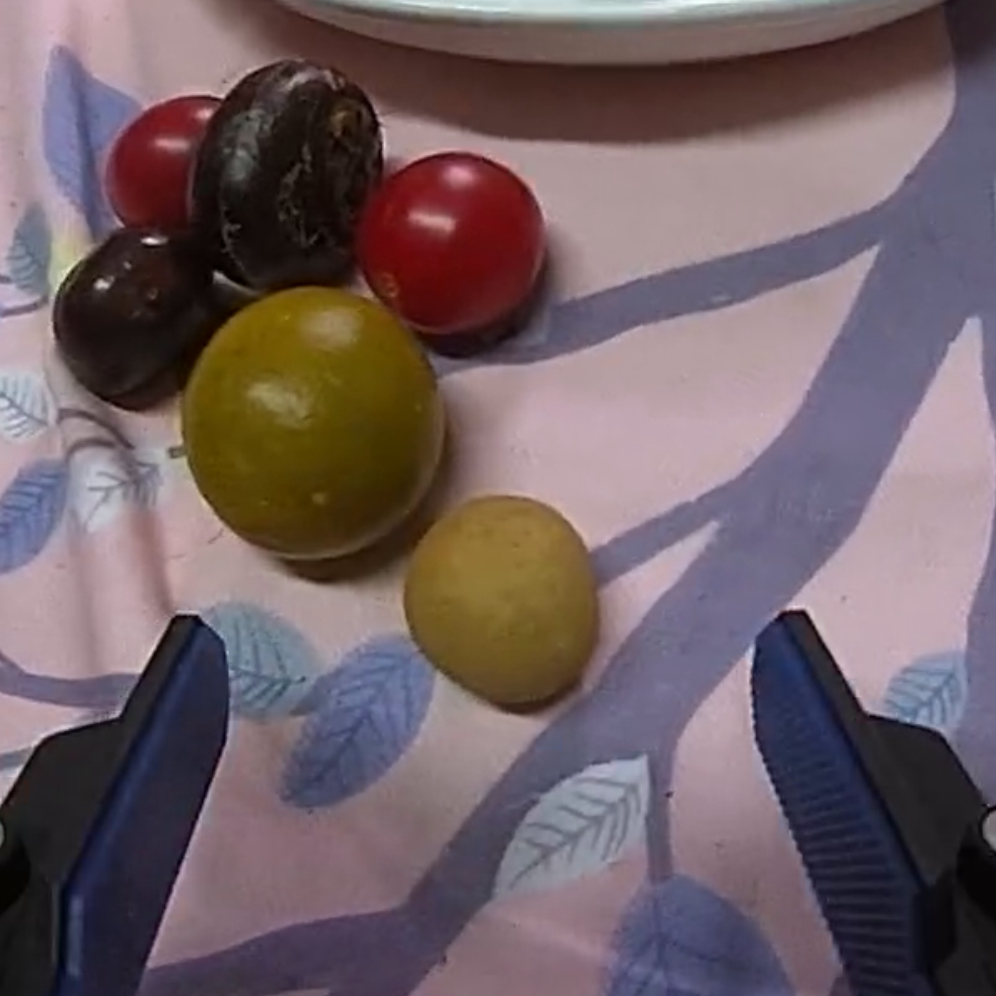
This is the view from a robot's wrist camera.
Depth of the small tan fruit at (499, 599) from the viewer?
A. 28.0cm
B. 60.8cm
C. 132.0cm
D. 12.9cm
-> D
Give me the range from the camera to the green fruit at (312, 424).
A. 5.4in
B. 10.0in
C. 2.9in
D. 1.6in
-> A
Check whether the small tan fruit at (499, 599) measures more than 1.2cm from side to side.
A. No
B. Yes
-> B
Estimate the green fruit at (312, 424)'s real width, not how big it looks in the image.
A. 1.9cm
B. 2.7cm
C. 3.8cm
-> C
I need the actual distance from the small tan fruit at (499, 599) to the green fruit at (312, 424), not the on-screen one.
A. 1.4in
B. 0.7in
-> A
